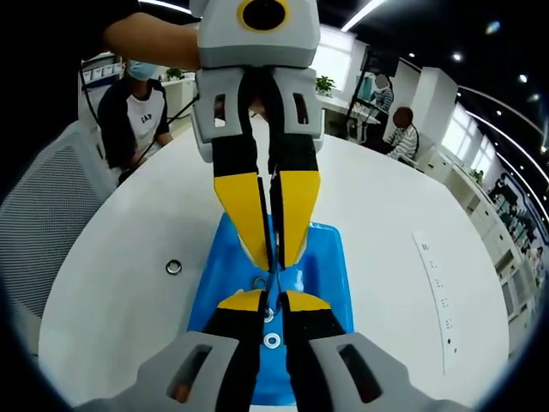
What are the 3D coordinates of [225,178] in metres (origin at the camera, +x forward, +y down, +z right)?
(0.081, -0.014, -0.024)

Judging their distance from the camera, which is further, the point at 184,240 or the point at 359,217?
the point at 359,217

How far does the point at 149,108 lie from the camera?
55.2cm

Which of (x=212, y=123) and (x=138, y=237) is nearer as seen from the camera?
(x=212, y=123)

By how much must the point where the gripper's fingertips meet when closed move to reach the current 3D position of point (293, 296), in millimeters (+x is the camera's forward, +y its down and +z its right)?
(-27, -10, 6)

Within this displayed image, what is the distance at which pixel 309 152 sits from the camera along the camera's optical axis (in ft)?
0.30

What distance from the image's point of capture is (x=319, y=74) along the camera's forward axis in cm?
304.8

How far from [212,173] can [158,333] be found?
0.27m

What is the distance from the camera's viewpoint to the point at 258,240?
0.266 feet

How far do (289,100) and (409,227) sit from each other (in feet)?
1.20

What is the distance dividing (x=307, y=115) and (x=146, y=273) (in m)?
0.21

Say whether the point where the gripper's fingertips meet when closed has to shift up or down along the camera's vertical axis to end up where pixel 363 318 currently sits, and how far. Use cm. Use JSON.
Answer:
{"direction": "down", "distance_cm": 6.5}

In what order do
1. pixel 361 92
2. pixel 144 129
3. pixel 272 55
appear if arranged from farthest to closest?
pixel 361 92 > pixel 144 129 > pixel 272 55

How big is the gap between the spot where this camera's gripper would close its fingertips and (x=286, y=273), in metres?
0.07

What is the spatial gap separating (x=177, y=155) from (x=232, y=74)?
0.31 metres

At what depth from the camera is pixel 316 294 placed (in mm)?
178

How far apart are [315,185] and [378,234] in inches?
9.88

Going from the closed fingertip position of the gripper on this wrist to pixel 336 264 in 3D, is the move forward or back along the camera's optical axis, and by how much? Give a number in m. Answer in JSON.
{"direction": "forward", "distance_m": 0.038}

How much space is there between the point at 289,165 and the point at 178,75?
3.98 m

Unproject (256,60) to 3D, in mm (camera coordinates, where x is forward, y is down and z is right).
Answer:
(88, -97, -13)

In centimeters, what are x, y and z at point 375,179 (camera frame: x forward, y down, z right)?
(42.9, -8.0, 26.5)

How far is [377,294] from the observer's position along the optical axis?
0.19 metres

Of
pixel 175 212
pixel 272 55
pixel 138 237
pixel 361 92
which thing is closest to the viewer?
pixel 272 55

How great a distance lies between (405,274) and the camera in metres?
0.22

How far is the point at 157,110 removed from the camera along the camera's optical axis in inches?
23.76

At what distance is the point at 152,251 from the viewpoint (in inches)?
6.99

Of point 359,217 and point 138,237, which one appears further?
point 359,217
